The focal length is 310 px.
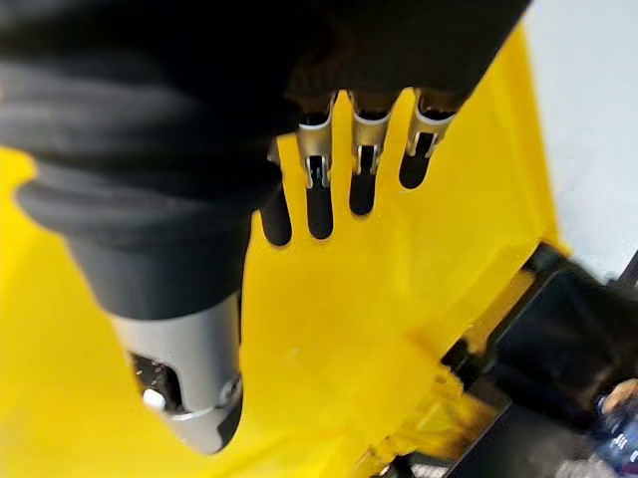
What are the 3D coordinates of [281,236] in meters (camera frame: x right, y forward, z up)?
(-0.013, 0.182, 0.010)

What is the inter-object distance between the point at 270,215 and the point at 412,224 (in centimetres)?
12.1

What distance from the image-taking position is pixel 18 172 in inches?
4.91

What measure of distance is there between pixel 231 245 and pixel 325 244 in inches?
6.01

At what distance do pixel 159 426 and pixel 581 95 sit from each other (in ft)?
1.26

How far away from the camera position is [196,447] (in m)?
0.08

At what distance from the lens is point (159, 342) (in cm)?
6.5

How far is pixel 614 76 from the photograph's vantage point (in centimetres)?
25.9

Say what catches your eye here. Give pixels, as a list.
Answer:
- yellow underside (400, 299)

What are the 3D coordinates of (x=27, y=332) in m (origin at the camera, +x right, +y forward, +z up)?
(-0.128, 0.146, -0.036)

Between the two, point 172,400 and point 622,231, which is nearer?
point 172,400

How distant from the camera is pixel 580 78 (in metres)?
0.24

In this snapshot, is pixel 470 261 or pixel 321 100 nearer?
pixel 321 100

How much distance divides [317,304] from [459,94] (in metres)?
0.17

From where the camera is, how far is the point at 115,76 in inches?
1.71

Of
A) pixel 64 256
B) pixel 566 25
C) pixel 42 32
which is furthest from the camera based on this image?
pixel 566 25

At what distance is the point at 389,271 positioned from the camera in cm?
25.3

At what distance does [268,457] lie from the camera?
253mm
